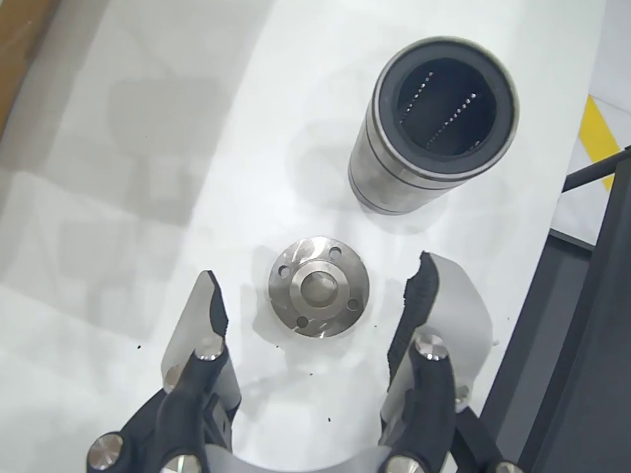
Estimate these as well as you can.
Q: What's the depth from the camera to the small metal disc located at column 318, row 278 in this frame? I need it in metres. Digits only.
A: 0.171
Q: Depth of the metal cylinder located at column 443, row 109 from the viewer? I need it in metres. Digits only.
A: 0.122
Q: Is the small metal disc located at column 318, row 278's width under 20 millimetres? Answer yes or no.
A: no
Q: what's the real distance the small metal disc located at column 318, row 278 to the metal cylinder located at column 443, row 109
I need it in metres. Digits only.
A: 0.102
